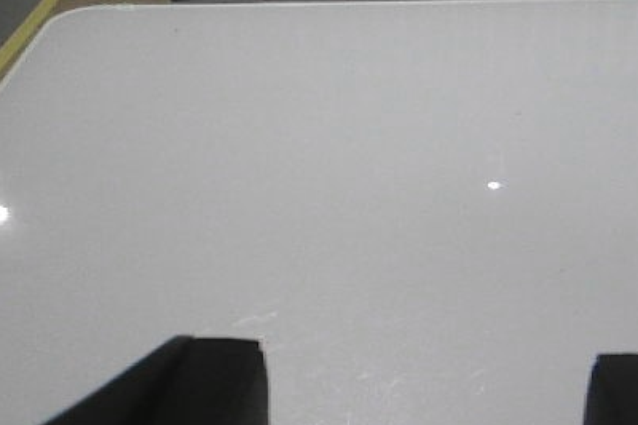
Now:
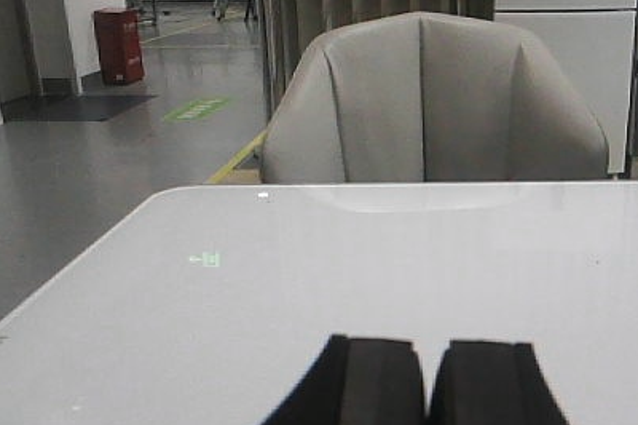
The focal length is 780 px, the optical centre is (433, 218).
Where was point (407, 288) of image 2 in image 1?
[329, 148]
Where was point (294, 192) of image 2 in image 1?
[203, 17]
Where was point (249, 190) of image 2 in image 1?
[155, 14]
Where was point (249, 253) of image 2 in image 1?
[163, 103]
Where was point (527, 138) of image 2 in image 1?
out of view
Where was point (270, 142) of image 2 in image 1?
out of view
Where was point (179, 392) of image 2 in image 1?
[108, 286]
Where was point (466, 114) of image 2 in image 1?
out of view
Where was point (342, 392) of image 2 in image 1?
on the gripper
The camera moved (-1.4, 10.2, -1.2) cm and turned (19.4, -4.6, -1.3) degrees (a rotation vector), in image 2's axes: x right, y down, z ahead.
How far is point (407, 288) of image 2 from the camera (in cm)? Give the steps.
In image 1: (329, 148)
Lens distortion: small
Without the rotation = (329, 148) rotated by (-19.4, 4.6, 1.3) degrees = (389, 414)
Parallax in y = 414 - 288 = 126 px
Pixels from centre = 414 - 218 = 196 px
Depth = (focal length * move down - pixels from centre * move ahead) / parallax = (780 * 10.2 - 196 * (-1.2)) / 126 = (7956 - (-235.2)) / 126 = 8191.2 / 126 = 65.0 cm
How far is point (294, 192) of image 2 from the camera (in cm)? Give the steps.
In image 1: (203, 17)
Lens distortion: small
Without the rotation = (203, 17) rotated by (-19.4, 4.6, 1.3) degrees = (277, 283)
Parallax in y = 283 - 192 = 91 px
Pixels from centre = 283 - 218 = 65 px
Depth = (focal length * move down - pixels from centre * move ahead) / parallax = (780 * 10.2 - 65 * (-1.2)) / 91 = (7956 - (-78)) / 91 = 8034 / 91 = 88.3 cm
